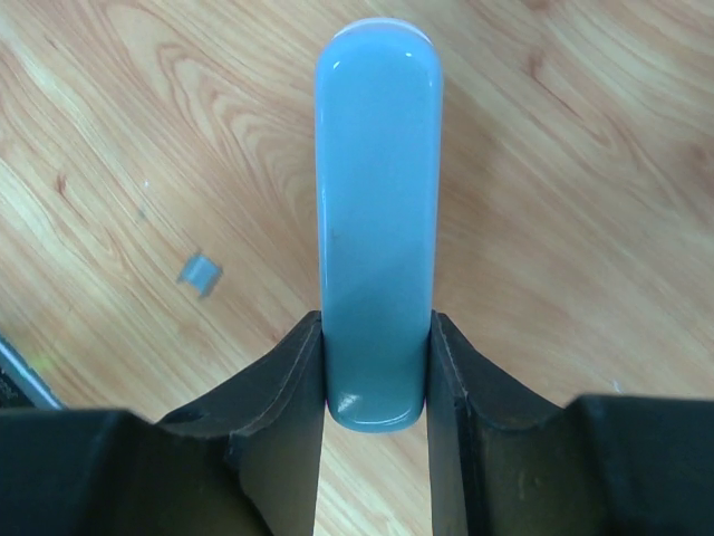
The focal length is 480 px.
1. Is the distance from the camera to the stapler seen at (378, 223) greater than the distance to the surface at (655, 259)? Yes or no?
No
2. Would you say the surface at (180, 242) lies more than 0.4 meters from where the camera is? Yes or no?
No
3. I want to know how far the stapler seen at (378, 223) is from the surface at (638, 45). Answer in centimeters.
About 11.3 centimeters.
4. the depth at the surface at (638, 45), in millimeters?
The depth is 149 millimeters.
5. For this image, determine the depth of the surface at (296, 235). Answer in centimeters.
The camera is 19.3 centimeters from the surface at (296, 235).
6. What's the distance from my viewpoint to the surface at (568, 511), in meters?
I'd estimate 0.041 meters.
